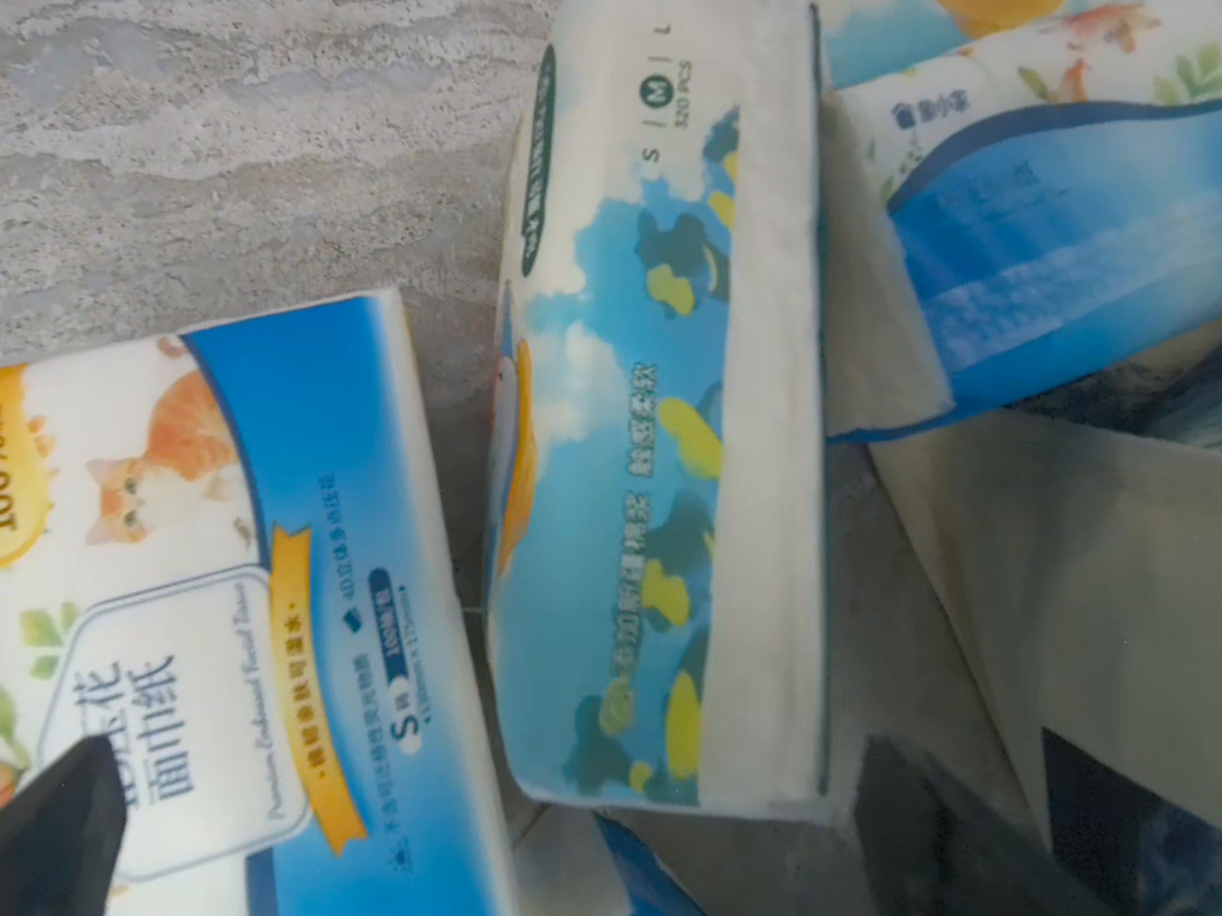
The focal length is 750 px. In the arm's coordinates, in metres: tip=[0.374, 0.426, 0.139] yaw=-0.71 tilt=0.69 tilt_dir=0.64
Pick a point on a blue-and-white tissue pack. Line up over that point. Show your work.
Blue-and-white tissue pack: pixel (657, 441)
Spot straight below the gripper: (464, 686)
Error right in the picture ≈ 0.032 m
Error up in the picture ≈ 0.043 m
Picture right, in the arm's axes = (cos(yaw), sin(yaw)) = (cos(-0.71), sin(-0.71)) = (0.758, -0.652)
Picture up, in the arm's axes = (-sin(yaw), cos(yaw)) = (0.652, 0.758)
Move = error right × picture right + error up × picture up = 0.032 × (0.758, -0.652) + 0.043 × (0.652, 0.758) = (0.052, 0.012) m
Target = tip + move = (0.374, 0.426) + (0.052, 0.012) = (0.426, 0.438) m
Distance to move = √(0.052² + 0.012²) = 0.053 m
Lined up before moving (within 0.02 m)? 0.053 ≥ 0.02, so no
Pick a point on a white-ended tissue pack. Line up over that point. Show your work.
White-ended tissue pack: pixel (193, 520)
Spot straight below the gripper: (464, 686)
Error right in the picture ≈ -0.052 m
Error up in the picture ≈ 0.029 m
Picture right, in the arm's axes = (cos(yaw), sin(yaw)) = (cos(-0.71), sin(-0.71)) = (0.758, -0.652)
Picture up, in the arm's axes = (-sin(yaw), cos(yaw)) = (0.652, 0.758)
Move = error right × picture right + error up × picture up = -0.052 × (0.758, -0.652) + 0.029 × (0.652, 0.758) = (-0.021, 0.056) m
Target = tip + move = (0.374, 0.426) + (-0.021, 0.056) = (0.353, 0.482) m
Distance to move = √((-0.021)² + 0.056²) = 0.060 m
Lined up before moving (within 0.02 m)? 0.060 ≥ 0.02, so no
